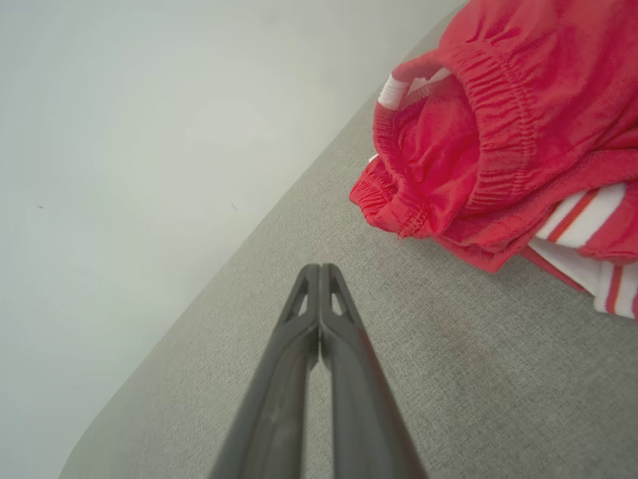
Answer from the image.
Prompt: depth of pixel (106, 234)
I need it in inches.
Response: 21.9 inches

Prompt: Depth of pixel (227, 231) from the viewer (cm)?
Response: 60.0 centimetres

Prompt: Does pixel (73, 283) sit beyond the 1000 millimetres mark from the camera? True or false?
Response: false

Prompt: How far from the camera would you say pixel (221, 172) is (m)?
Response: 0.545 metres

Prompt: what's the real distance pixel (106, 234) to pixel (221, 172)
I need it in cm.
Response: 22.4 centimetres

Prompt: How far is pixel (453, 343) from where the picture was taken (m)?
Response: 0.165 metres

